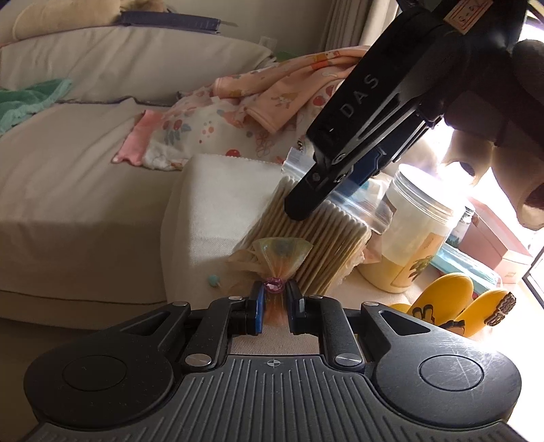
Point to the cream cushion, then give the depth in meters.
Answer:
(218, 197), 0.263 meters

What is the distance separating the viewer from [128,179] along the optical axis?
36.6 centimetres

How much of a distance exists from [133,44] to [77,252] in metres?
0.708

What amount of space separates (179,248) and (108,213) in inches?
7.47

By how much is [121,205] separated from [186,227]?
0.187m

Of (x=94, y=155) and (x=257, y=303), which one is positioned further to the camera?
(x=94, y=155)

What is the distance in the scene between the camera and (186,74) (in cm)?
70.8

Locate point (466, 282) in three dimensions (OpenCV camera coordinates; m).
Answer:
(0.101, 0.030, 0.102)

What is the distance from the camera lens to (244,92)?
49.2 cm

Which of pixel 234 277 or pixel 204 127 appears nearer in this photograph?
pixel 234 277

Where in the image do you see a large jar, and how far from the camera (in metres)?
(412, 238), 0.185 metres

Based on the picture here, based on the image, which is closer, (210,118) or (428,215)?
(428,215)

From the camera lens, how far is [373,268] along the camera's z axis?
0.216m

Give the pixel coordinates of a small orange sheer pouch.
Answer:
[277,260]

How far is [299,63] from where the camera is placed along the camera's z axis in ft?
1.434

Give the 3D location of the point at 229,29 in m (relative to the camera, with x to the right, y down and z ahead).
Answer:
(-0.183, -0.834, 0.843)

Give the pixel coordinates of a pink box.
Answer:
(499, 244)

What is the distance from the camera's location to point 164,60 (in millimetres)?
654

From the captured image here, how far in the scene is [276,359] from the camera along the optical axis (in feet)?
0.203

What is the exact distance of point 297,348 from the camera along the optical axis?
0.152 m

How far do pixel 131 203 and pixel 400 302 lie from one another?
371 mm
